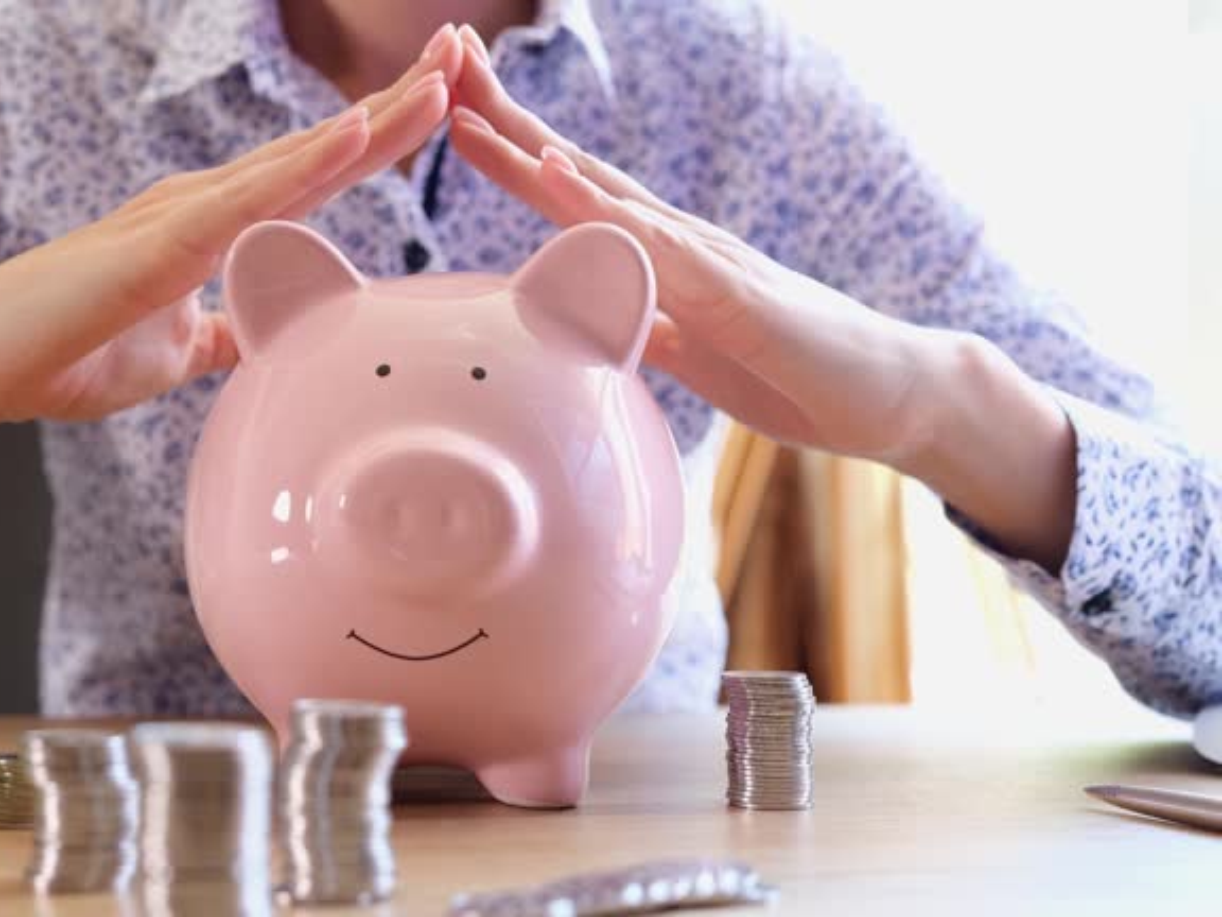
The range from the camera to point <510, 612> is 683 millimeters.
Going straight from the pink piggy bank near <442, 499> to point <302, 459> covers 44 millimeters.
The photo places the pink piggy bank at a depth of 669 millimeters.
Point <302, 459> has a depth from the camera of 691 millimeters.
